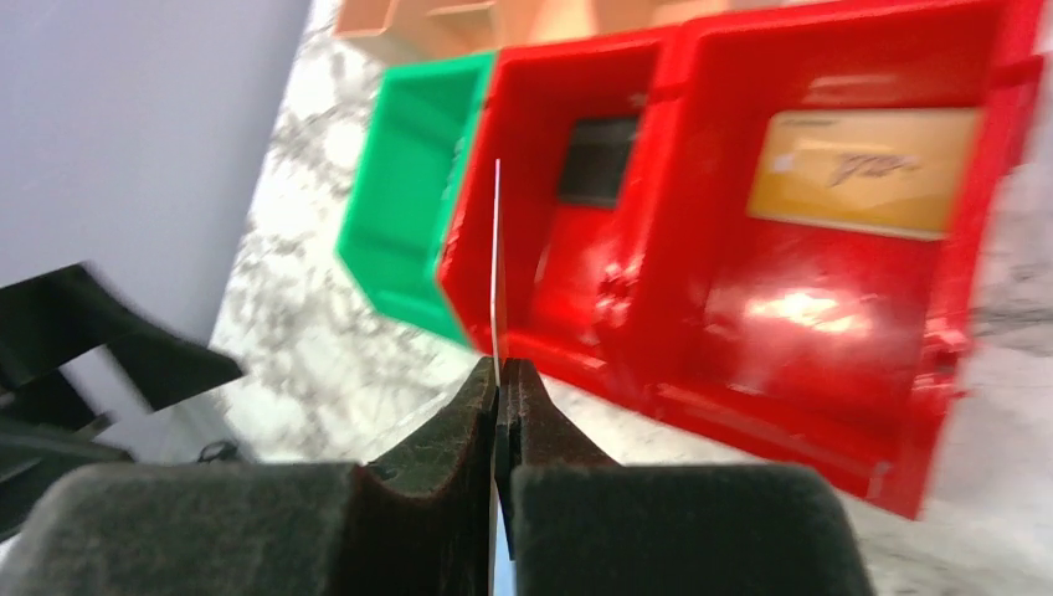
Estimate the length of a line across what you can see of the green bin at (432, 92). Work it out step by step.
True size ≈ 17.8 cm
Edges: (400, 319), (423, 64)
Apparent size = √((423 − 400)² + (319 − 64)²) = 256 px
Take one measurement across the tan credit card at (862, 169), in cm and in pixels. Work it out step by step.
True size ≈ 5.5 cm
Edges: (854, 229), (870, 111)
Apparent size = √((870 − 854)² + (229 − 111)²) = 119 px
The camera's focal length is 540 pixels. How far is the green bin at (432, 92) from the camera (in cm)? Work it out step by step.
Depth = focal length × true size ÷ apparent size = 540 × 17.8 ÷ 256 = 37.5 cm
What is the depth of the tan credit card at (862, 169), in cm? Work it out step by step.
Depth = focal length × true size ÷ apparent size = 540 × 5.5 ÷ 119 = 25.0 cm
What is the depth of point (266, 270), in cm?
64.1
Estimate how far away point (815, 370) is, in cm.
24.7
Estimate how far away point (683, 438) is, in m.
0.284
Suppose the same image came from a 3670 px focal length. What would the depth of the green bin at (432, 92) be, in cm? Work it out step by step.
Depth = focal length × true size ÷ apparent size = 3670 × 17.8 ÷ 256 = 255.2 cm
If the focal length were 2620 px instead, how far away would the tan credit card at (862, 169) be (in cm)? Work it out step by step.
Depth = focal length × true size ÷ apparent size = 2620 × 5.5 ÷ 119 = 121.1 cm
